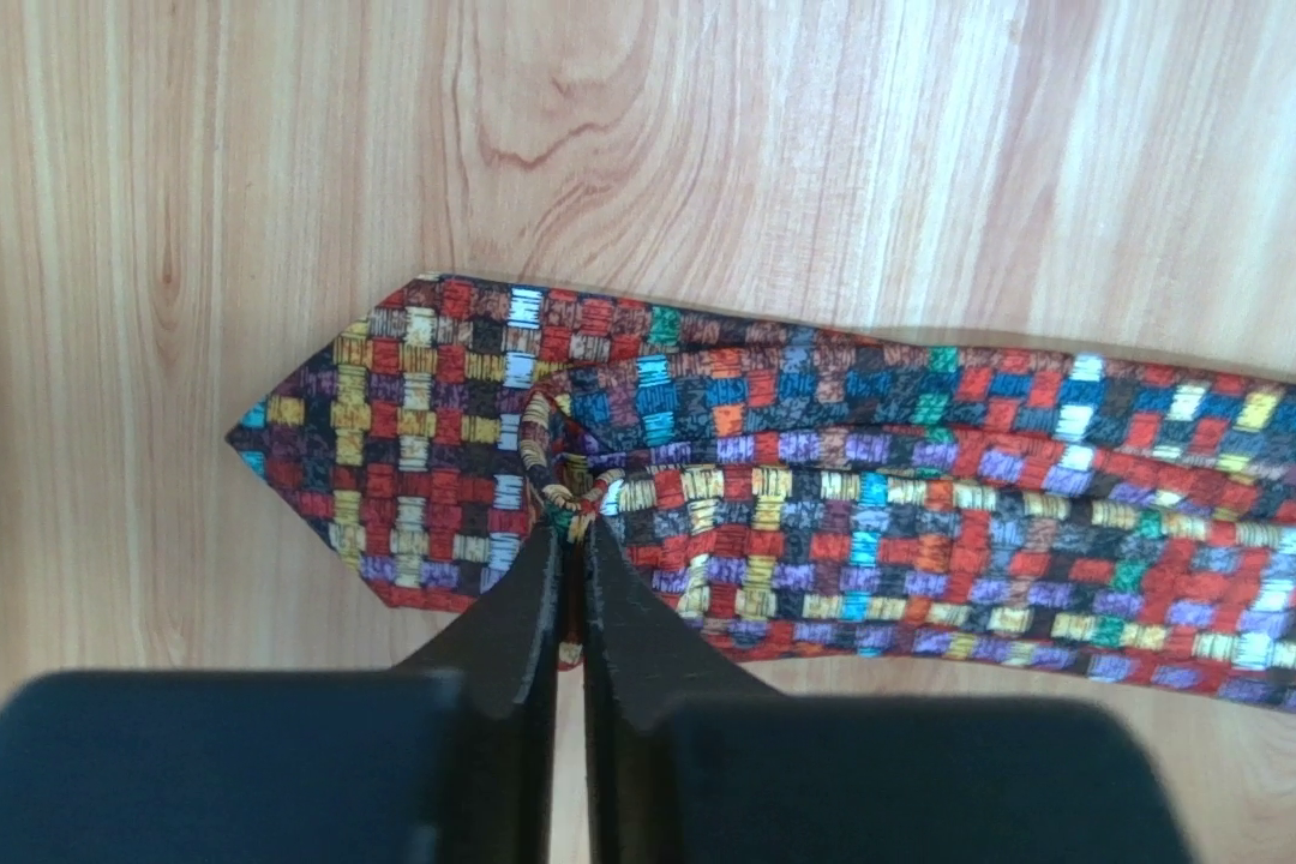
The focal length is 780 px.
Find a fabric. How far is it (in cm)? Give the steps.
Pixel: (997, 505)
Endpoints: (771, 658), (813, 328)
Size in the image = √((813 − 771)² + (658 − 328)²) = 333 px
Actual size ≈ 7.5 cm
Distance = focal length × actual size ÷ size in the image = 780 × 7.5 ÷ 333 = 17.6 cm
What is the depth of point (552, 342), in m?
0.16
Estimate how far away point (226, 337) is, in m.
0.17
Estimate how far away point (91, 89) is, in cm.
15.8
